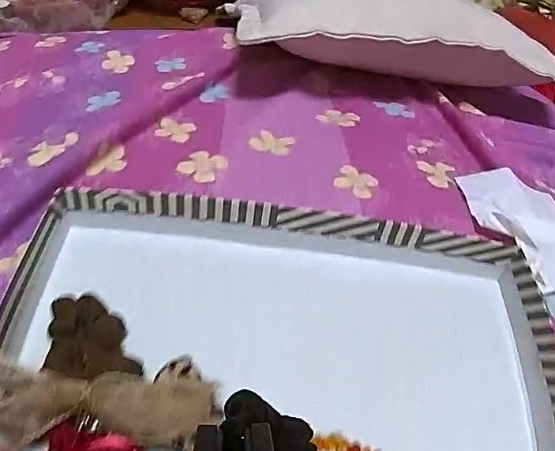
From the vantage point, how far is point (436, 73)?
1.732 feet

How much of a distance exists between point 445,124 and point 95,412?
46.7 centimetres

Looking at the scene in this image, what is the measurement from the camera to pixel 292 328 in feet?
0.941

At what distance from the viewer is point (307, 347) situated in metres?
0.279

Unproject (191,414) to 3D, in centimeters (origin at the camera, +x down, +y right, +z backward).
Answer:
(8.5, -3.9, -20.5)

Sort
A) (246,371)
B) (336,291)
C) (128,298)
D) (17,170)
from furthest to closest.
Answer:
(17,170) > (336,291) > (128,298) > (246,371)

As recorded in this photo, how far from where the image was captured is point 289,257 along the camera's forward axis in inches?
12.93

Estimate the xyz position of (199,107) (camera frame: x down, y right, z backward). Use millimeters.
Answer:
(-119, -75, -470)

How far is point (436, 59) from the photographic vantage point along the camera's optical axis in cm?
49.1

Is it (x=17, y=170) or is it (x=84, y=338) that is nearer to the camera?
(x=84, y=338)

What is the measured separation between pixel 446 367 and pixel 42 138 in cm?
38.3

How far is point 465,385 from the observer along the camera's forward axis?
0.899 feet

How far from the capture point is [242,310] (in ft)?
0.957

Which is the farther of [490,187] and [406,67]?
[406,67]

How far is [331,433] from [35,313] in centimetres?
19.0

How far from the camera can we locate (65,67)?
509 mm

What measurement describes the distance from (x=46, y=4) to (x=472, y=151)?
25.78 inches

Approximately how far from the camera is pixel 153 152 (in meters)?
0.404

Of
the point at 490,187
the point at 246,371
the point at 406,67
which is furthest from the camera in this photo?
the point at 406,67

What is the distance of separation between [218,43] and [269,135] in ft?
0.679

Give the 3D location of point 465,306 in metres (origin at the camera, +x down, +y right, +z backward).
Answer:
(0.052, 0.133, -0.321)

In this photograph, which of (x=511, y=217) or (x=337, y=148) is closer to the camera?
(x=511, y=217)

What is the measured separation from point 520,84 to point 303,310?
43.9 centimetres
